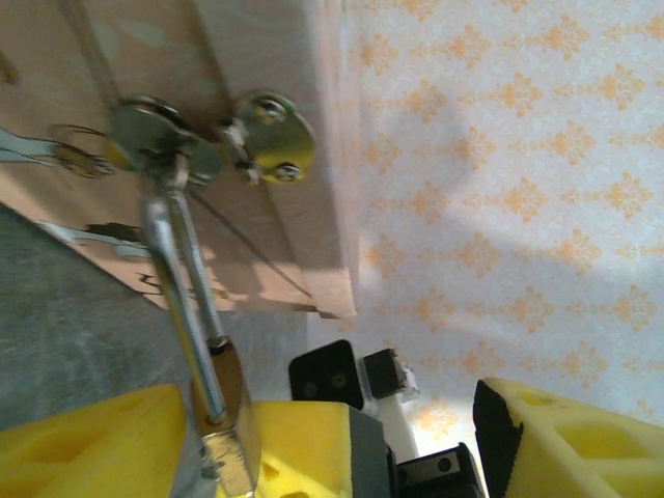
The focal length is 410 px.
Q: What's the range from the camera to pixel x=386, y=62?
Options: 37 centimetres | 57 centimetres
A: 57 centimetres
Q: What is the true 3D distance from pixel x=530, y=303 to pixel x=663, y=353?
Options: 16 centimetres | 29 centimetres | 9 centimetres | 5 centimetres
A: 16 centimetres
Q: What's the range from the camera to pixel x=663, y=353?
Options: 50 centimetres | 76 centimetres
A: 50 centimetres
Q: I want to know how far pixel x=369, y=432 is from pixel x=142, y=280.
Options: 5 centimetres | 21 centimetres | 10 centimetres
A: 10 centimetres
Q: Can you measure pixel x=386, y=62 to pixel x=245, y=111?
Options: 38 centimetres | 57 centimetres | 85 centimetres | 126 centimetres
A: 57 centimetres
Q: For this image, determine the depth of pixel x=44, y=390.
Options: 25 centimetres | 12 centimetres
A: 12 centimetres
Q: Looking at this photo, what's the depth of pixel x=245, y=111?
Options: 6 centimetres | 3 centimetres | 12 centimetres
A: 6 centimetres
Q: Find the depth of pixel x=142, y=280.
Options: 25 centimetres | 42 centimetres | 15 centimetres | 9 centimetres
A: 15 centimetres
